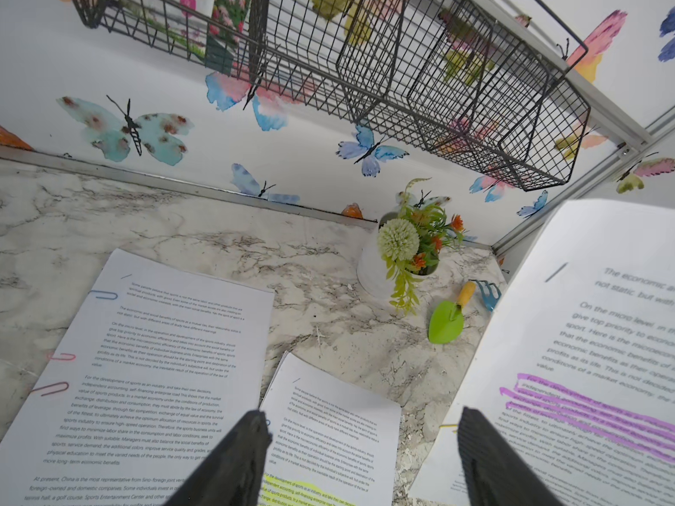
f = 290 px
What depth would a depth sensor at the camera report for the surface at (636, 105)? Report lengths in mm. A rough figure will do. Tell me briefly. About 548 millimeters from the camera.
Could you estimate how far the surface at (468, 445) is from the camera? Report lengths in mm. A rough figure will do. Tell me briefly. 73 millimeters, roughly.
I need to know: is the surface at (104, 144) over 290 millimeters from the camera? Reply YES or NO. YES
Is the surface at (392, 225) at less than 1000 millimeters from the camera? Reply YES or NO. YES
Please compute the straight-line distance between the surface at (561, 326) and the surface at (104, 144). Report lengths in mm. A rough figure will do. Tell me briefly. approx 598 millimeters
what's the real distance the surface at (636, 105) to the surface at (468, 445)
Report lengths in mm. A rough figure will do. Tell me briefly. The distance is about 814 millimeters.
